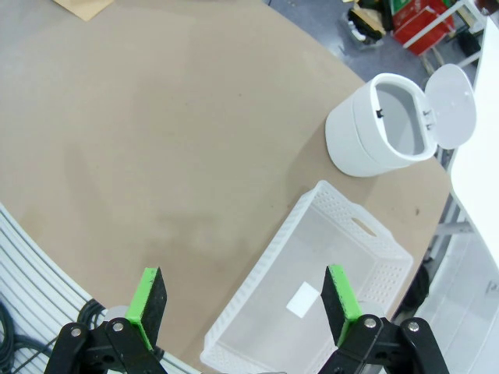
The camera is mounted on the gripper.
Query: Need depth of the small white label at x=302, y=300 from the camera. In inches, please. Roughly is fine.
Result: 17 inches or so.
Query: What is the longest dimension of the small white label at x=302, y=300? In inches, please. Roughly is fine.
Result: It's 2 inches long.
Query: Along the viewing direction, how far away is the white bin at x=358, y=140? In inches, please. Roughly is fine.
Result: Estimated at 15 inches.
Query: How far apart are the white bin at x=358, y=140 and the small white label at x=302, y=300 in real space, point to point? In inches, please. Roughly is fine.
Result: approx 10 inches
